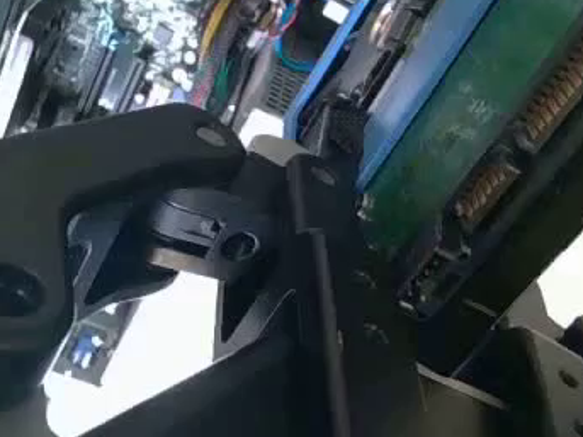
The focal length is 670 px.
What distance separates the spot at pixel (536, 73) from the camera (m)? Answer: about 0.093 m
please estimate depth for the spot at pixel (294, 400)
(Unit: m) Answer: about 0.078 m
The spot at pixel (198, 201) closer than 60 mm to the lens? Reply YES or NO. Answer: NO
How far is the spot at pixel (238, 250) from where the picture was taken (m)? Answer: about 0.111 m
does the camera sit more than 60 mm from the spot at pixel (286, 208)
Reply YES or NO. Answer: YES
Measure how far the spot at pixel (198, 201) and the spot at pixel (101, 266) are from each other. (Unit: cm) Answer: about 1.7 cm
